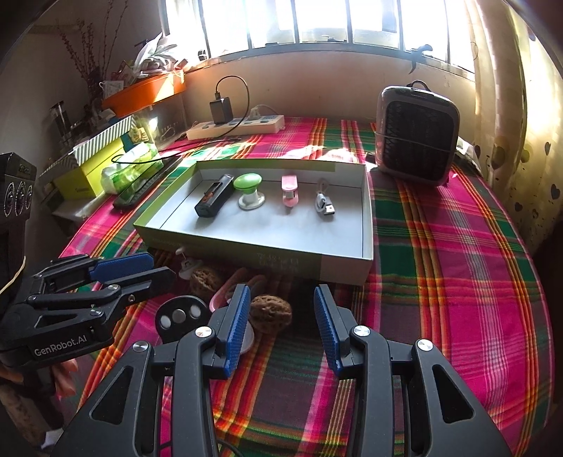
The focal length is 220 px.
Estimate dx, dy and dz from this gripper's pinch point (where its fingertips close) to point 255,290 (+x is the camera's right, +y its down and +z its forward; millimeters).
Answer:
(-20, 6, 34)

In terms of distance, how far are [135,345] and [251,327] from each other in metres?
0.089

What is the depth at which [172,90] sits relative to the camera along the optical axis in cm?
46.7

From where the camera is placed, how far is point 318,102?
0.504 meters

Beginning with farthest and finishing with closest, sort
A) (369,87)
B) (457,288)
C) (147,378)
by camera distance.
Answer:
(369,87) → (457,288) → (147,378)

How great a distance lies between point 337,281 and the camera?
0.169m

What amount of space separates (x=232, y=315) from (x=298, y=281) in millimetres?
97

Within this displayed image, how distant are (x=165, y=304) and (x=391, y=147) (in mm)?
308

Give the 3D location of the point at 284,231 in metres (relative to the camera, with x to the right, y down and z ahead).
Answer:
(0.004, -0.005, 0.221)

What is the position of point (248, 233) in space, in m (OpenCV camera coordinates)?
(-0.033, -0.003, 0.224)

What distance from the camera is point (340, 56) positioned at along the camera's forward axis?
393 millimetres

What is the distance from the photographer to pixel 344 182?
259 millimetres

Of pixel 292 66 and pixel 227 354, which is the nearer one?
pixel 227 354

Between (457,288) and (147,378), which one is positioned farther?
(457,288)

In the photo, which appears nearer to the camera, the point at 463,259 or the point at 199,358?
the point at 199,358

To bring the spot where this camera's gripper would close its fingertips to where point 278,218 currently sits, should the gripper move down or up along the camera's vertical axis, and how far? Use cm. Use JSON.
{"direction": "up", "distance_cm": 5.6}

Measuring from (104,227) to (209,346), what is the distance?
342 mm

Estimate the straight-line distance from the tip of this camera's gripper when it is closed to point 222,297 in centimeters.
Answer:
5.7

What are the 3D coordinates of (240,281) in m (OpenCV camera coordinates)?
(-0.032, 0.037, 0.172)

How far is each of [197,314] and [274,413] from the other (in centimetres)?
9.2

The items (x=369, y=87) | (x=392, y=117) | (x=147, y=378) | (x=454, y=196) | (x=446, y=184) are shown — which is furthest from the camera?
(x=369, y=87)

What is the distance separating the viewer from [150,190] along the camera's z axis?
0.326m

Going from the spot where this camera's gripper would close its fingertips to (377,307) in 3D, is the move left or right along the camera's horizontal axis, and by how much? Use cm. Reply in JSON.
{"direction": "right", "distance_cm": 7.6}

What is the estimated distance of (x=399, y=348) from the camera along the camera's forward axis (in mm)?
69

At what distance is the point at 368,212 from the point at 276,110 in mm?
505

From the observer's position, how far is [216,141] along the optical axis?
427 mm

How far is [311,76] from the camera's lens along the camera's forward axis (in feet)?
1.500
